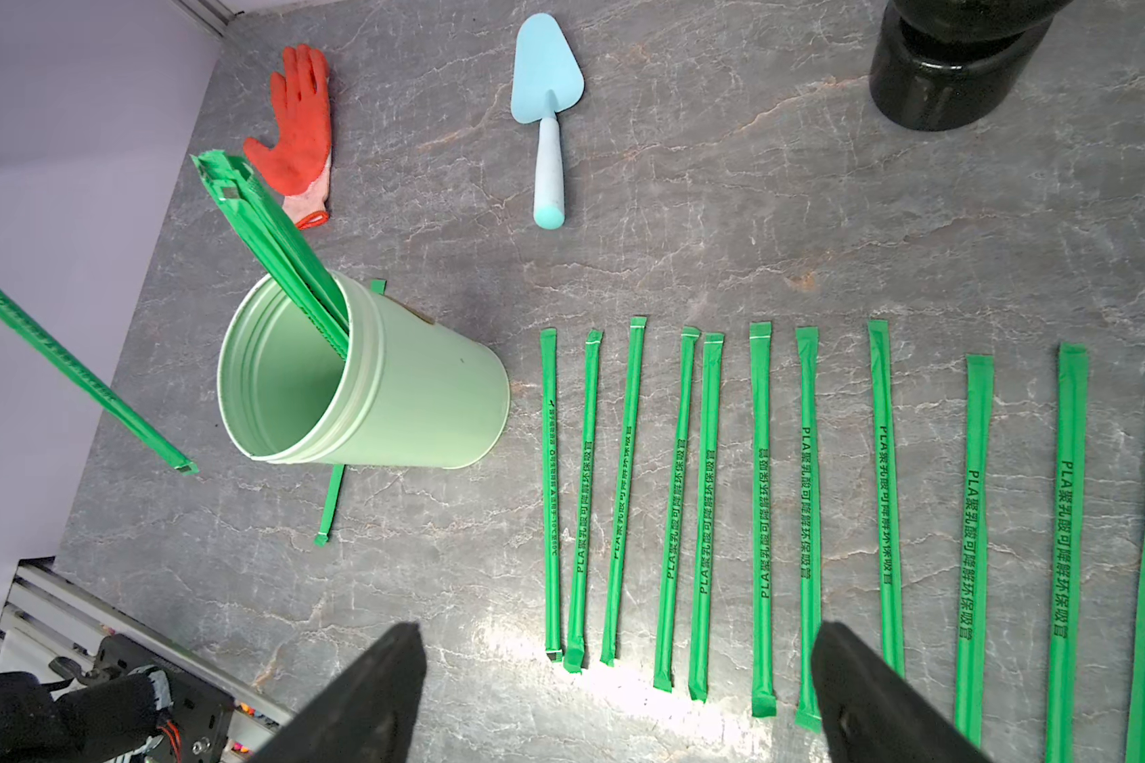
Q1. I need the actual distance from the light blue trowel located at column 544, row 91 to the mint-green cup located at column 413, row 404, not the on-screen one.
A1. 299 mm

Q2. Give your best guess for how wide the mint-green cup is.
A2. 100 mm

